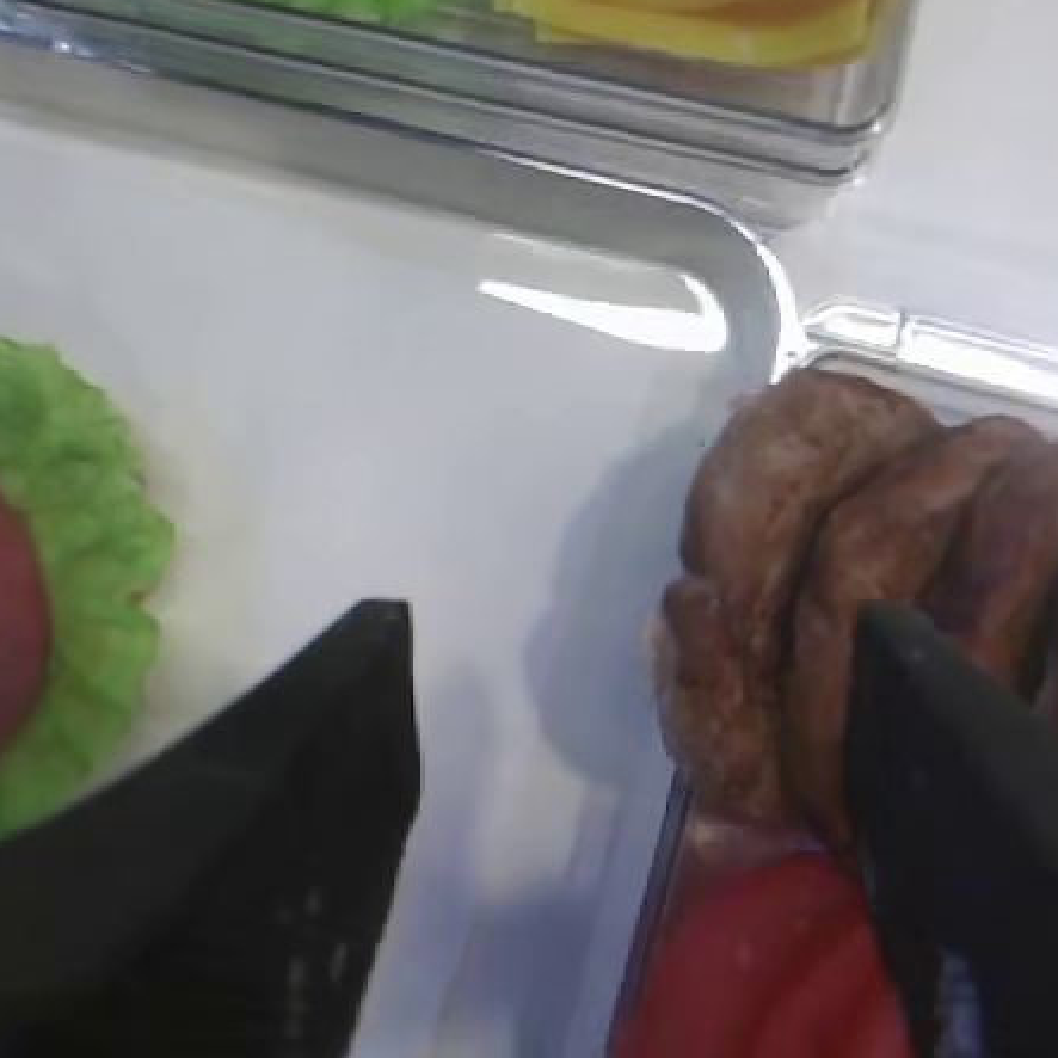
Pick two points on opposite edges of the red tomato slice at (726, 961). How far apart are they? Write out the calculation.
Actual size ≈ 2.3 cm
Endpoints: (679, 920), (771, 1000)
Apparent size = √((771 - 679)² + (1000 - 920)²) = 122 px
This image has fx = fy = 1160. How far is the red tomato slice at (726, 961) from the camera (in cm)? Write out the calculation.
Depth = focal length · actual size / apparent size = 1160 · 2.3 / 122 = 21.9 cm
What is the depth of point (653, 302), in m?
0.274
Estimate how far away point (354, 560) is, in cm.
27.0
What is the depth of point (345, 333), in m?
0.276
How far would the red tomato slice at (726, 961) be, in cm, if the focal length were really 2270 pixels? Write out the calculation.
Depth = focal length · actual size / apparent size = 2270 · 2.3 / 122 = 42.8 cm
